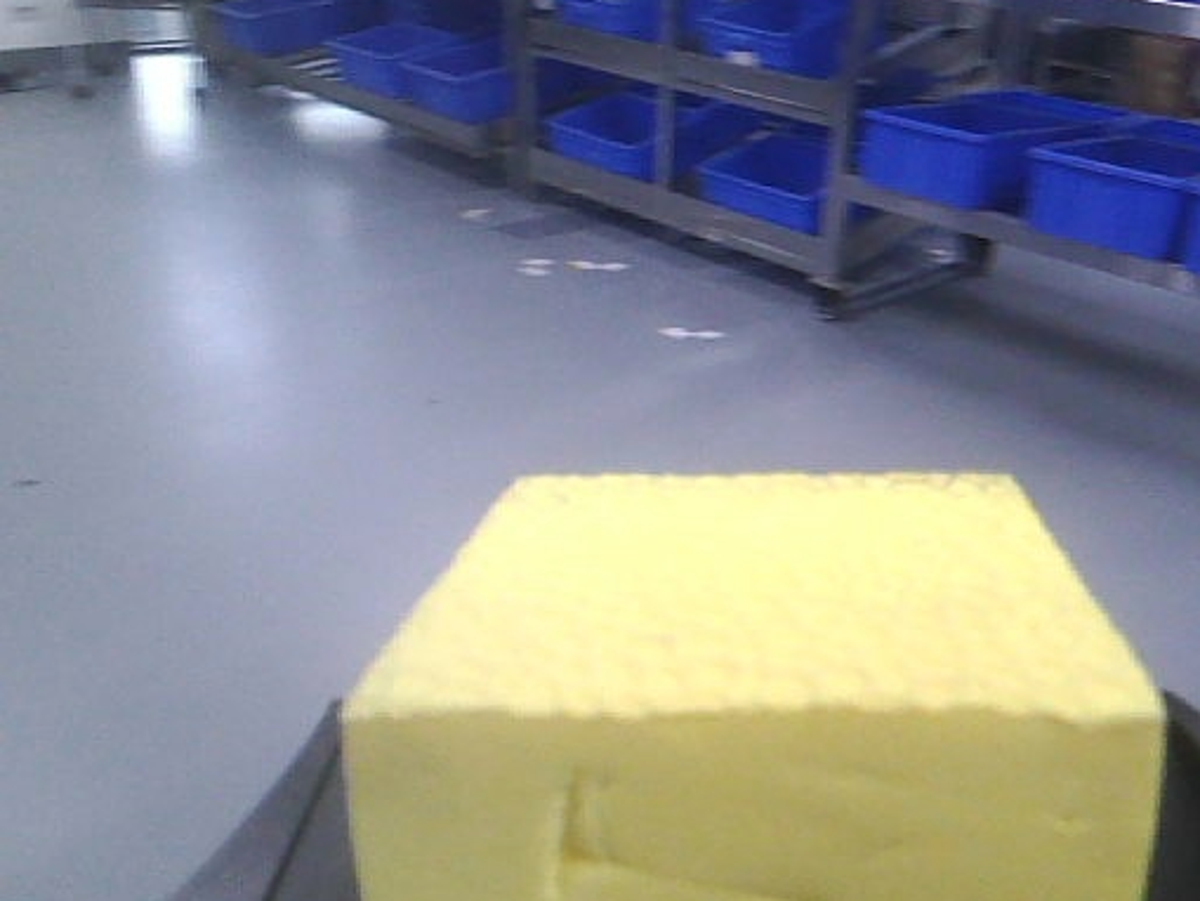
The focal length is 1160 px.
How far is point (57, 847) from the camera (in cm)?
137.7
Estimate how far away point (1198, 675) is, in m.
1.73
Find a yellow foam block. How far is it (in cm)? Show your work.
Position in the image: (743, 770)
Opposite edges: (347, 770), (1158, 770)
Size in pixels = 1158 - 347 = 811 px
Physical size ≈ 5.6 cm
Distance from the camera = focal length · physical size / size in pixels = 1160 · 5.6 / 811 = 8.0 cm
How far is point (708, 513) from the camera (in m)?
0.11
